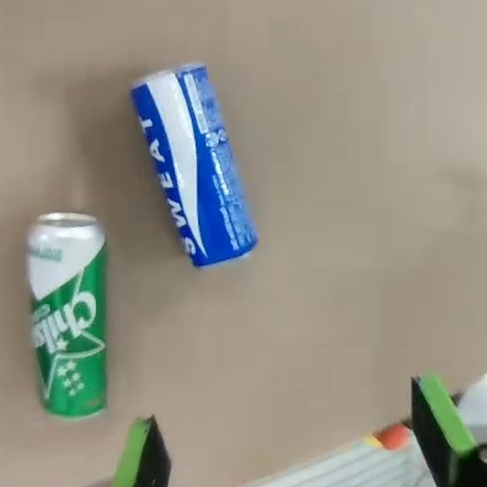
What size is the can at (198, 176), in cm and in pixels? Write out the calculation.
Real size: about 13.2 cm
Edge pixels: (165, 71), (226, 260)
Size in pixels = sqrt((226 - 165)^2 + (260 - 71)^2) = 199 px
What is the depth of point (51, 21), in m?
0.26
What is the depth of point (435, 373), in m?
0.55
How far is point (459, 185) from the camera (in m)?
0.48
